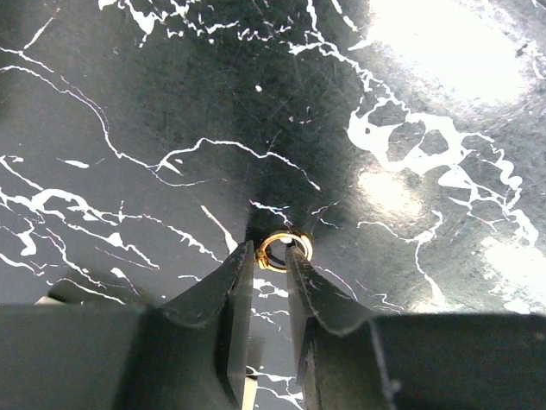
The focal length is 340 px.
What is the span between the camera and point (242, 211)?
0.475ft

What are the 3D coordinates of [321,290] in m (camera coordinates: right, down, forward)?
(0.013, 0.023, 0.091)

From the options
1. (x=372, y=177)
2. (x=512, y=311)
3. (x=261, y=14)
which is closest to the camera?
(x=261, y=14)

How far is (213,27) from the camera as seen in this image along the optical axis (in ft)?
0.37

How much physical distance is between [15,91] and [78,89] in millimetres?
28

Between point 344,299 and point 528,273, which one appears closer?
point 344,299

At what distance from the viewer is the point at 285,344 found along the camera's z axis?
18.2 centimetres

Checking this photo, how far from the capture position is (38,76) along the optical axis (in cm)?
12.7

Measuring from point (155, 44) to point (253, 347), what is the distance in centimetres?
15.4

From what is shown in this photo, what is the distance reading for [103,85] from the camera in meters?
0.13

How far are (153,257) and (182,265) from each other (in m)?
0.01

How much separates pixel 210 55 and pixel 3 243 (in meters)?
0.15

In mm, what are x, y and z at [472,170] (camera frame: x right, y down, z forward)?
(74, -13, 123)

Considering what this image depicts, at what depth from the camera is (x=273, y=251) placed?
152 mm

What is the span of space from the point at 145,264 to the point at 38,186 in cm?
6.0

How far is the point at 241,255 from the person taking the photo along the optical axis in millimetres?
123

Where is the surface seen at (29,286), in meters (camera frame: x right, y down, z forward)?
(-0.136, 0.045, 0.185)

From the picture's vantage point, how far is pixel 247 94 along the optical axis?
0.396 ft

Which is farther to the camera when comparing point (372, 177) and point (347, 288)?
point (347, 288)

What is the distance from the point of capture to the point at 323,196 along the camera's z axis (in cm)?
13.6

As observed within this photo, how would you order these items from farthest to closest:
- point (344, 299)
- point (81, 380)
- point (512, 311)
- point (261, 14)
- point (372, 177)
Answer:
point (512, 311) → point (372, 177) → point (261, 14) → point (344, 299) → point (81, 380)

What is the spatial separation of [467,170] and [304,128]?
0.205ft

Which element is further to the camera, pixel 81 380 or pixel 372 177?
pixel 372 177
